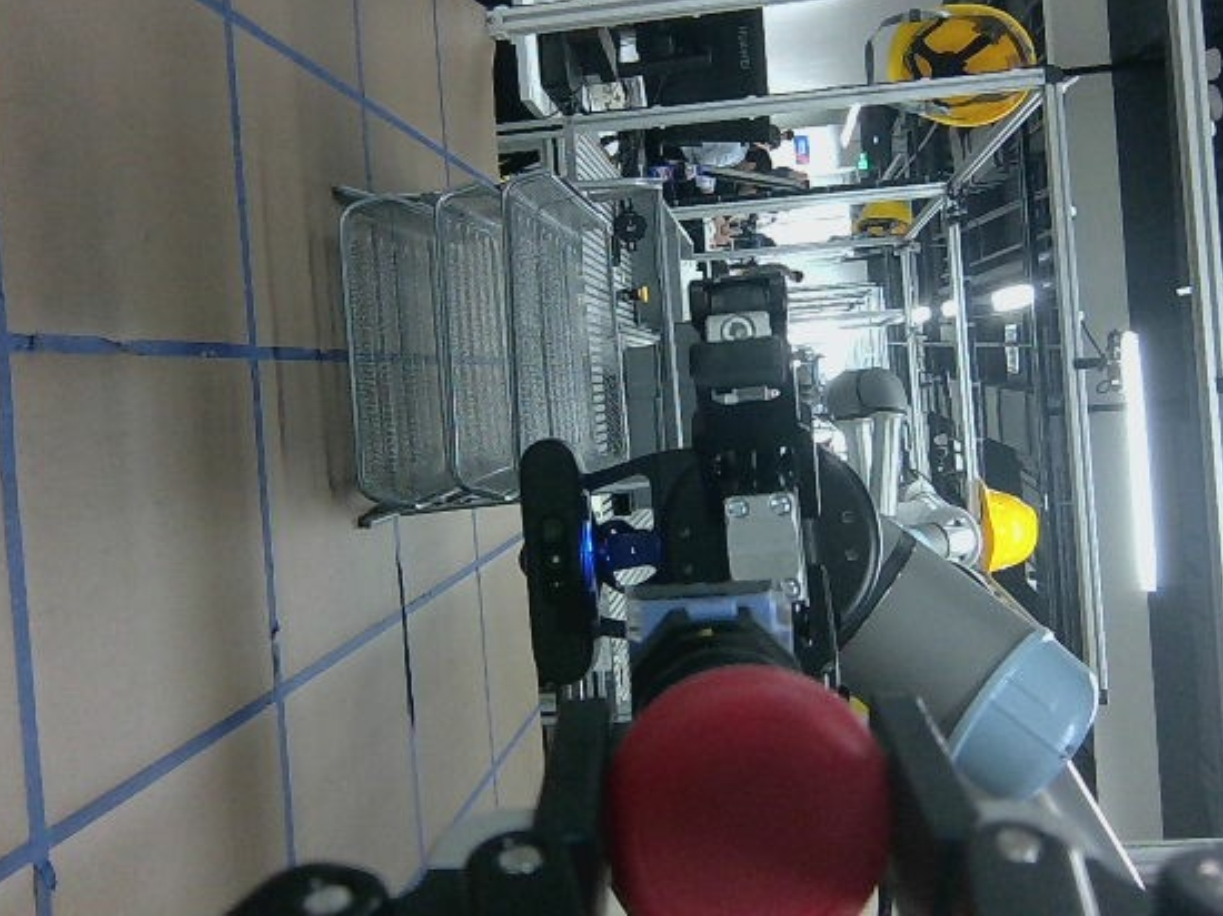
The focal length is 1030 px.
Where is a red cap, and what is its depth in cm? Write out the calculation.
Position in the image: (750, 805)
Edges: (608, 790), (886, 790)
Size in the image = 886 − 608 = 278 px
True size ≈ 3.3 cm
Distance = focal length × true size / size in the image = 1030 × 3.3 / 278 = 12.2 cm
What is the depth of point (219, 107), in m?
0.702
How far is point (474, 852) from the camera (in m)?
0.106
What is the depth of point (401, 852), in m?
0.921
